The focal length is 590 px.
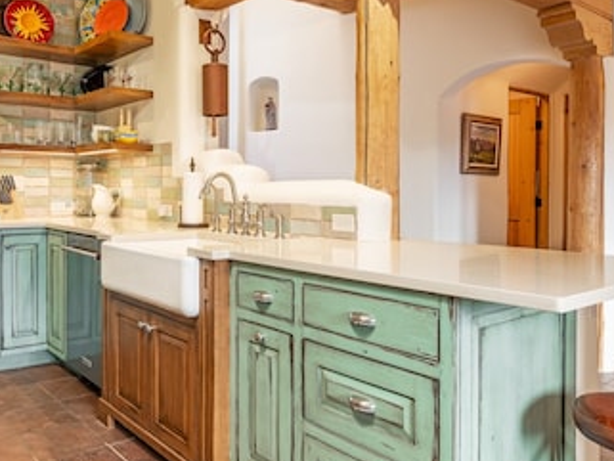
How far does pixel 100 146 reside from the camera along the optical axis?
3.52m

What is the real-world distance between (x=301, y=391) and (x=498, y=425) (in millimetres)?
522

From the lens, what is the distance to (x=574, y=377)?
5.83 feet

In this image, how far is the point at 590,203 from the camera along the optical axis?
3834mm

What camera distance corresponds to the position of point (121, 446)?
94.8 inches

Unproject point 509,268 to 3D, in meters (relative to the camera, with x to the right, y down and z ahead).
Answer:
(0.51, 0.09, 1.68)

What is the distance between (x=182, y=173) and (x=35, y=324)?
125 centimetres

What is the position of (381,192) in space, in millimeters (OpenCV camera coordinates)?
(291, -165, 2546)

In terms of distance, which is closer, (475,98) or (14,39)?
(14,39)

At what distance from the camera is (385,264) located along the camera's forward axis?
1.70 m

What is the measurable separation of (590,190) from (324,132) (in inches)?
68.3

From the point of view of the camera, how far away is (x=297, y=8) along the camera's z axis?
464 cm

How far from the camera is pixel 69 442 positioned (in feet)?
7.88

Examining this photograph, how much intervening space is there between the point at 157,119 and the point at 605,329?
2.94m

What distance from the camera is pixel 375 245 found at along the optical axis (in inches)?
91.4

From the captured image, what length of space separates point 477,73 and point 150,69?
2438 millimetres

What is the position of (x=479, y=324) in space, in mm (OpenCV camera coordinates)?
(380, 211, 1472)

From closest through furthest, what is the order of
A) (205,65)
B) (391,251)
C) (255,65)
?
1. (391,251)
2. (205,65)
3. (255,65)

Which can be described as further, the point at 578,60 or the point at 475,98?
the point at 475,98

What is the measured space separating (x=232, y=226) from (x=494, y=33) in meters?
2.73

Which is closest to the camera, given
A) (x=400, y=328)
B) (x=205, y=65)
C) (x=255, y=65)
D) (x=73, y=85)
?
(x=400, y=328)

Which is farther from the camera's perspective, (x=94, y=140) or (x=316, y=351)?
(x=94, y=140)

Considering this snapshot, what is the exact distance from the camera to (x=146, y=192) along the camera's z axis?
361 cm
